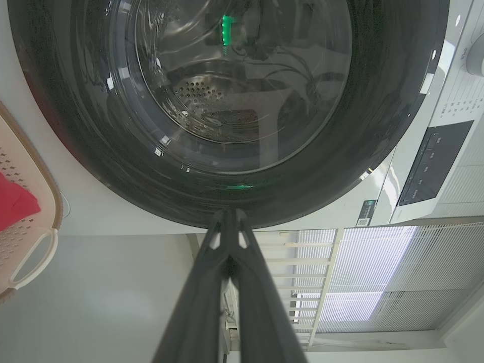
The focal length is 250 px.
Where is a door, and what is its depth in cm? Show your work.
Location: (359, 141)
Edge pixels: (43, 114), (414, 114)
Size in the image = 414 - 43 = 371 px
Real size ≈ 48.6 cm
Distance = focal length * real size / size in the image = 250 * 48.6 / 371 = 32.7 cm
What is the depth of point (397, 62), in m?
0.28
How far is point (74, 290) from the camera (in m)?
0.65
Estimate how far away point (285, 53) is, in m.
0.32
